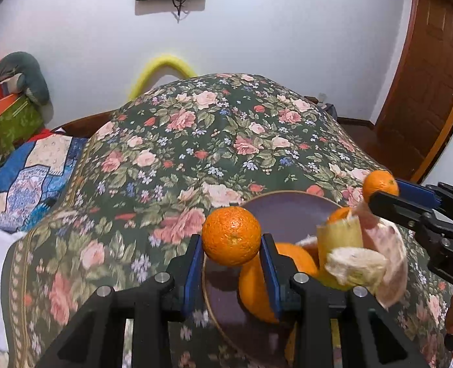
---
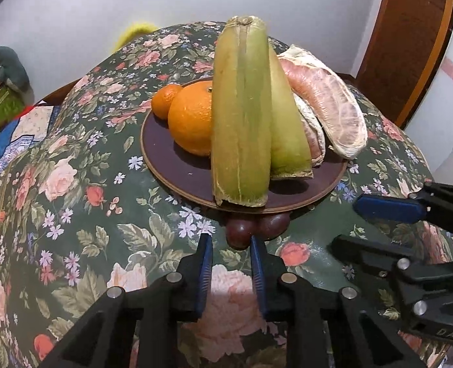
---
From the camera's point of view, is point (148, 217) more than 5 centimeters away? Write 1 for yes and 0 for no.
1
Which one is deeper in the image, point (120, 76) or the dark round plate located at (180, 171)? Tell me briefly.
Probably point (120, 76).
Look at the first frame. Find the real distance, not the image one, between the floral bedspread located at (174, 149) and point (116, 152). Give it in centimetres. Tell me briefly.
About 12.0 centimeters, straight-line.
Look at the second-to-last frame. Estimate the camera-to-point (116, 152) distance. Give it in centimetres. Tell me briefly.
34.9 centimeters.
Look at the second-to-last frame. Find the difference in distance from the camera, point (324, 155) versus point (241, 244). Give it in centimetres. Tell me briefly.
That's about 22.7 centimeters.
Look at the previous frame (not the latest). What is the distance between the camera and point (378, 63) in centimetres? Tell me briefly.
Its depth is about 124.9 centimeters.
